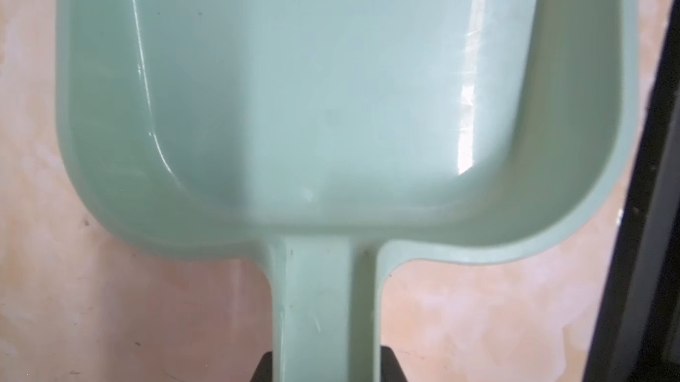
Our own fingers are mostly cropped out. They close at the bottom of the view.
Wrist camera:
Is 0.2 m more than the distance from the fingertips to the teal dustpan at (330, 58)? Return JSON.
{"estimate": true}
